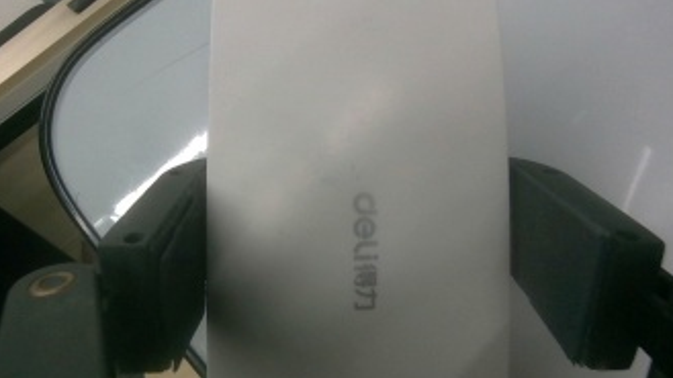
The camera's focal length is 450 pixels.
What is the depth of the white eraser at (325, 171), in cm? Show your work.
Physical span ≈ 5.9 cm
Edge pixels: (207, 171), (508, 171)
Span in pixels = 508 − 207 = 301 px
Depth = focal length × physical span / span in pixels = 450 × 5.9 / 301 = 8.8 cm
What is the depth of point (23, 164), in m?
1.242
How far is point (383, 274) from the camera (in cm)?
8.5
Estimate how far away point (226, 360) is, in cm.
8.5
